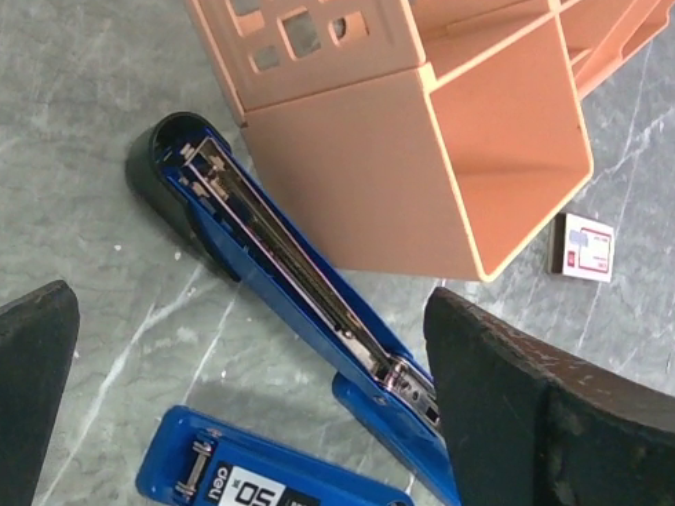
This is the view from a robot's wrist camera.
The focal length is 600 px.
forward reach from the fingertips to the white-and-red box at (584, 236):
158 mm.
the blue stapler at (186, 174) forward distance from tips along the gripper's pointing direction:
50 mm.
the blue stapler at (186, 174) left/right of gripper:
Left.
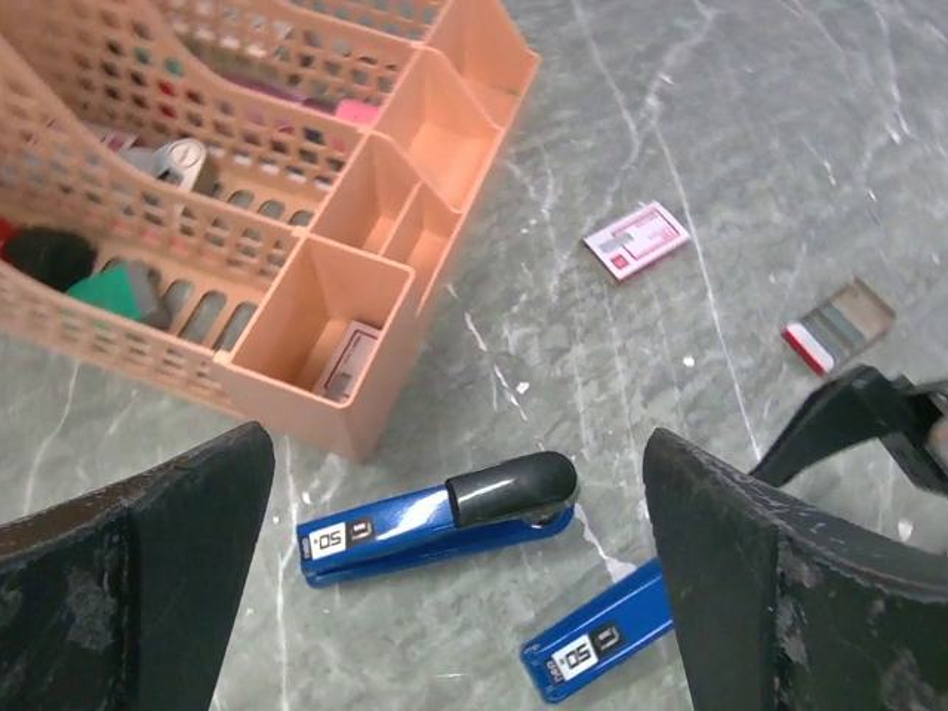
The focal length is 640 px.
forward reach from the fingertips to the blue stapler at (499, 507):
58 mm.
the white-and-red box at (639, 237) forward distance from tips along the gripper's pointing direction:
269 mm.
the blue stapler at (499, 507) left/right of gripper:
Right.
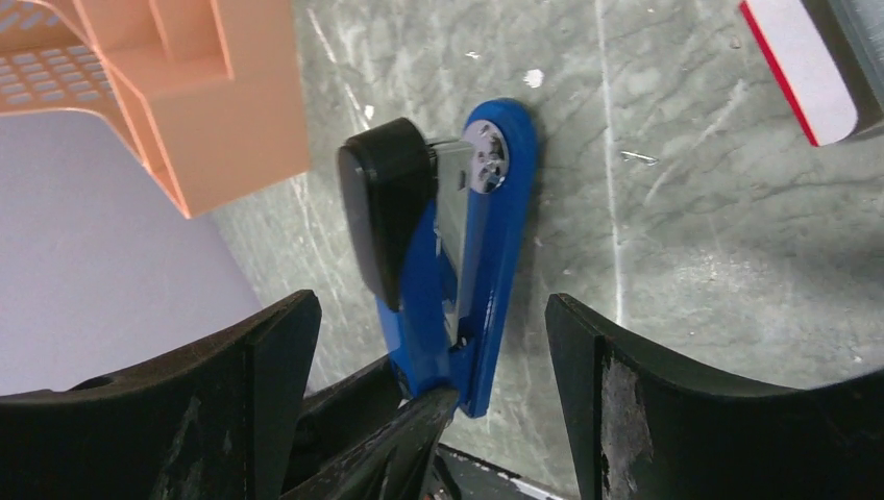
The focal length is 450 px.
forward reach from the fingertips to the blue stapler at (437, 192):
33 mm.
